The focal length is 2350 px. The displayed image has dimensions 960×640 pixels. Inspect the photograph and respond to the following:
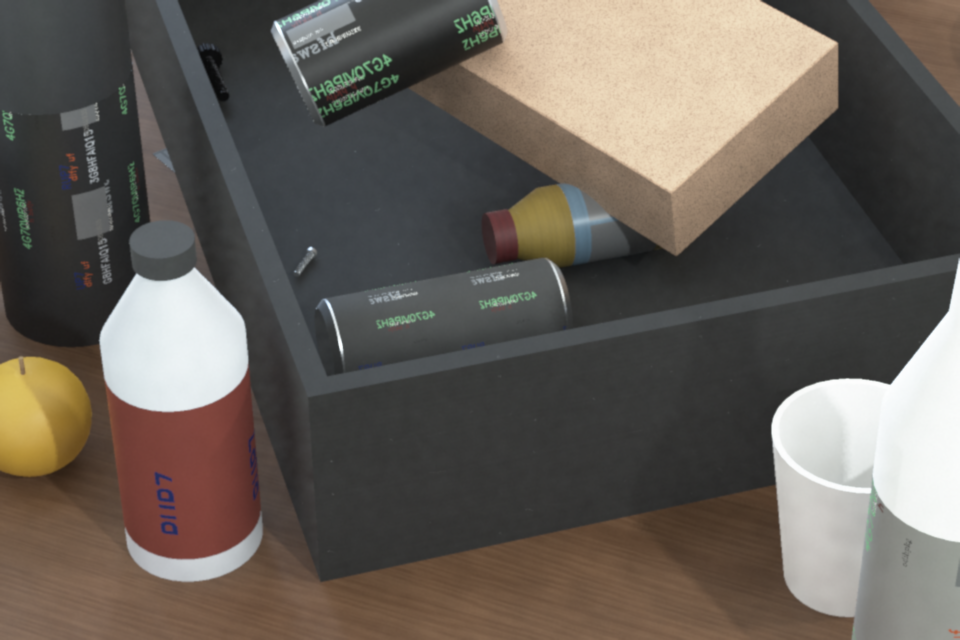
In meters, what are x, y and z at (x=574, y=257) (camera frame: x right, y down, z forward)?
(0.054, -0.036, 1.352)

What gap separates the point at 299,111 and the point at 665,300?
299mm

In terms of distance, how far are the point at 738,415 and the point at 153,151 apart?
1.537ft

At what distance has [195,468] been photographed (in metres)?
1.129

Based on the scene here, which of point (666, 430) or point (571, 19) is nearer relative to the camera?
point (666, 430)

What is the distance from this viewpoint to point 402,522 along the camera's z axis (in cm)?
116.4

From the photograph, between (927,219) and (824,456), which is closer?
(824,456)

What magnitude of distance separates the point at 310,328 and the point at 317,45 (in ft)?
0.521

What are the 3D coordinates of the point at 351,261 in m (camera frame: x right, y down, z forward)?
(-0.075, -0.034, 1.379)

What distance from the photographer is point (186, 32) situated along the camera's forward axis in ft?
4.459

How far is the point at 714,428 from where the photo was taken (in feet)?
3.902

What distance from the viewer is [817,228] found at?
1.402 meters

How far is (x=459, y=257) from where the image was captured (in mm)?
1382

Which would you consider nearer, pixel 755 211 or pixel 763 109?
pixel 763 109

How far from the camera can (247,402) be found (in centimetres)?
113.7

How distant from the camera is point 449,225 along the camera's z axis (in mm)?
1407

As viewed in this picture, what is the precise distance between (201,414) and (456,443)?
125mm
